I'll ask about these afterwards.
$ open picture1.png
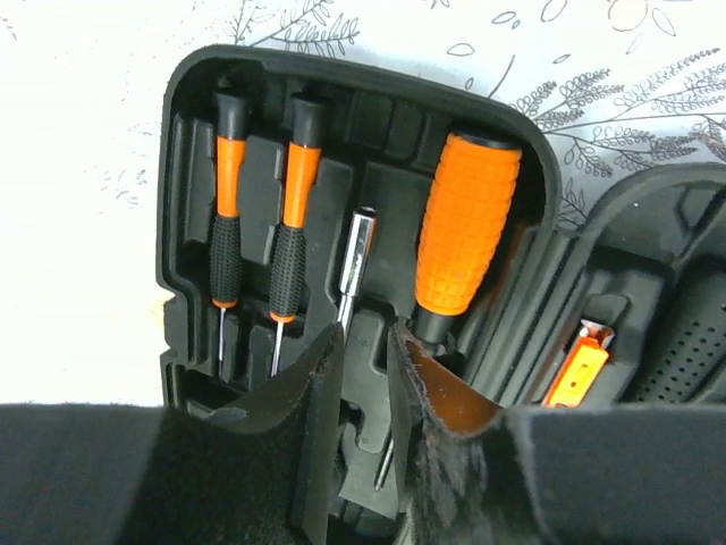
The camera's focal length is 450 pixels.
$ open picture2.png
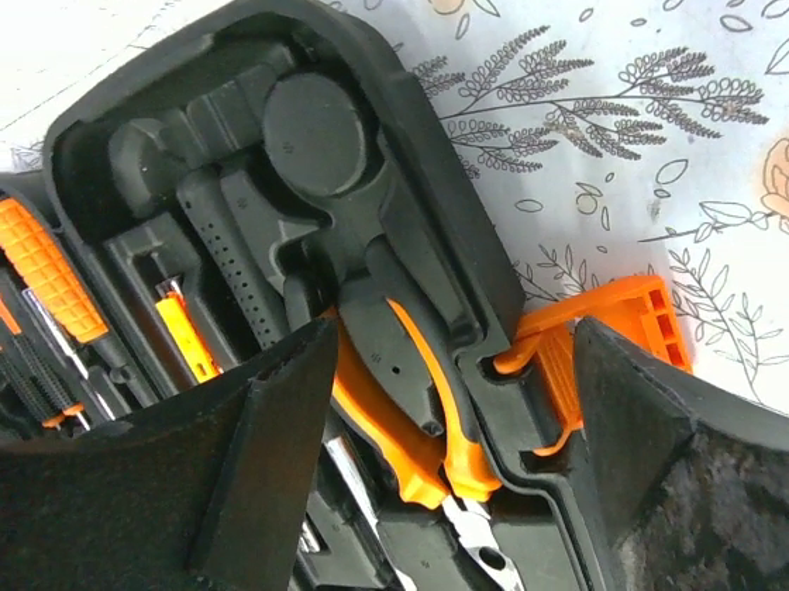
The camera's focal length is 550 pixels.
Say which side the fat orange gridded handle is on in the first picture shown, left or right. right
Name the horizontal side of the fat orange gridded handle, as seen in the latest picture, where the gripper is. right
